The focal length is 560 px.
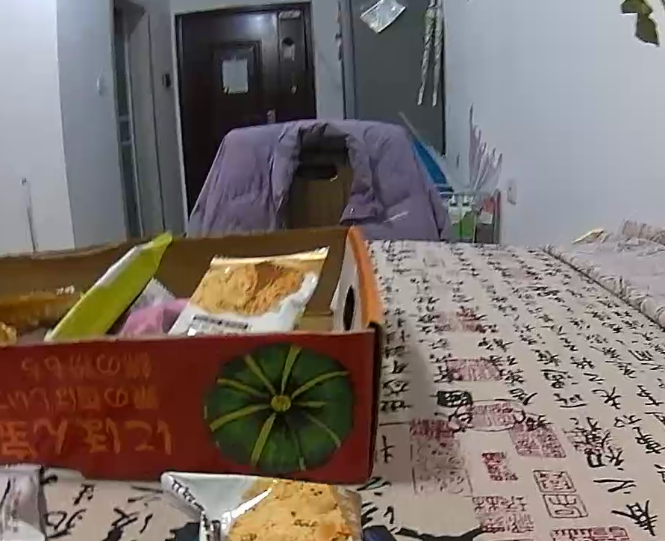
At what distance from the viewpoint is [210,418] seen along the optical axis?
21.1 centimetres

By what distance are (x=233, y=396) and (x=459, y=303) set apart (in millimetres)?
311

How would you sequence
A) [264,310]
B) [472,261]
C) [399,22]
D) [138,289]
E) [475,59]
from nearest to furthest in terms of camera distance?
[264,310] → [138,289] → [472,261] → [475,59] → [399,22]

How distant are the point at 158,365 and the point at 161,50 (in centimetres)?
464.8

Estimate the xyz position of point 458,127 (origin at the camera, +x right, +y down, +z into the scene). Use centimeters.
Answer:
(63.7, -74.8, 273.1)

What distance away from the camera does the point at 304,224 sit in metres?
1.294

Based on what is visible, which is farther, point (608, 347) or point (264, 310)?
point (608, 347)

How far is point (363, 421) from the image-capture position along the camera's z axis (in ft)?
0.698

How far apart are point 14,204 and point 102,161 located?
2.144 ft

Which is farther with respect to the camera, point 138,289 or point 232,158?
point 232,158

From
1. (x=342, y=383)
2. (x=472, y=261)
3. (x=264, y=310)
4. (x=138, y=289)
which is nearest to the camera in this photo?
(x=342, y=383)

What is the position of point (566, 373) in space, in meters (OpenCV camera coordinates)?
(0.152, 0.060, 0.333)

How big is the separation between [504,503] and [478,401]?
0.305 ft

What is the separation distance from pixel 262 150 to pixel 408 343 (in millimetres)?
982

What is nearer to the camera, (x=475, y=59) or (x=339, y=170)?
(x=339, y=170)

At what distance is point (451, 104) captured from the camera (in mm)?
2865

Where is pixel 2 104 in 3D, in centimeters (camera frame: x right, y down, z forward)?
(-168.9, -98.8, 250.9)

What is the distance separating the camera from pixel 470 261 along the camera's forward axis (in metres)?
0.643

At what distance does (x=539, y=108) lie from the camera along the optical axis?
162.6 centimetres

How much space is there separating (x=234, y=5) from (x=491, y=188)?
10.974ft

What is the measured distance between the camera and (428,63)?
2.983 metres

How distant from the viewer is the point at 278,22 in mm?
4527

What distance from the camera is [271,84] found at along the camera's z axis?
466.1cm
